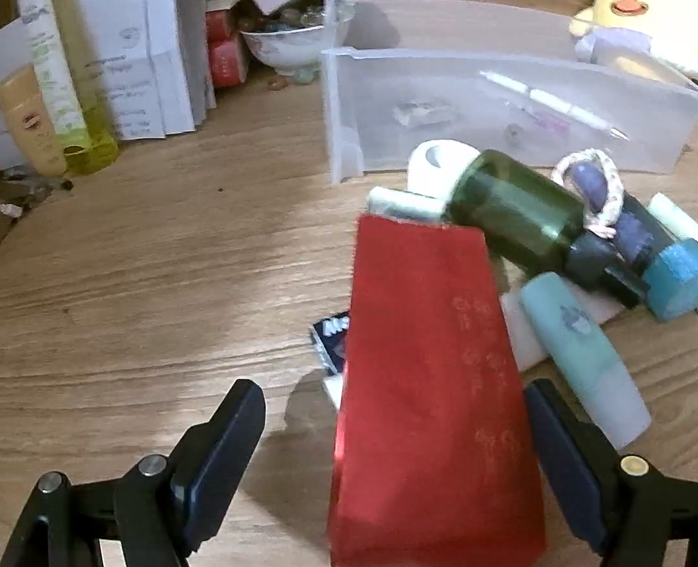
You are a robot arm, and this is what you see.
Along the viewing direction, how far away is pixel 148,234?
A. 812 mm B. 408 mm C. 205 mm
C
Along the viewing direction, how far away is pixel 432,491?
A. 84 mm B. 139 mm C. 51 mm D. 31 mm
A
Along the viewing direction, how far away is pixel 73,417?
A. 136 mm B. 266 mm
A
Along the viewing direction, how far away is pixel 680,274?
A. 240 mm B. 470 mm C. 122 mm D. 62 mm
C
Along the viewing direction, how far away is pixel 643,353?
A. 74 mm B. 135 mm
B
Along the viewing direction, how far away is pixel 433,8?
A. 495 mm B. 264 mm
B
